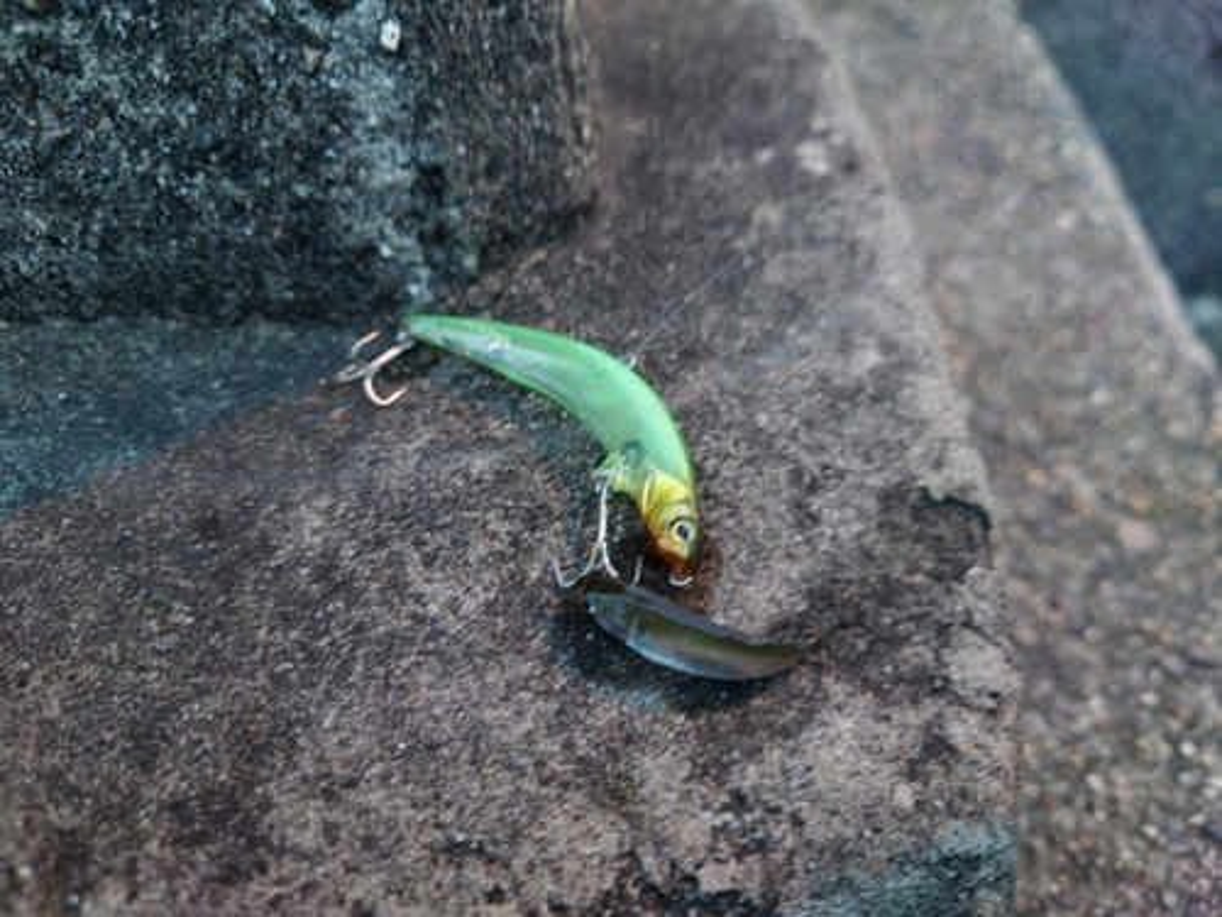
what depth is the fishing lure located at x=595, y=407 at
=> That's 43.2 centimetres.
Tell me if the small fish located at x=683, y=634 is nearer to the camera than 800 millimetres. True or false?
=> True.
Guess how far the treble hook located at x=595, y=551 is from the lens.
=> The treble hook located at x=595, y=551 sits about 40.8 centimetres away.
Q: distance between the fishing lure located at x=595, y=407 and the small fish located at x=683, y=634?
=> roughly 6.5 centimetres
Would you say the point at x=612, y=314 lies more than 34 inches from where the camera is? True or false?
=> False.
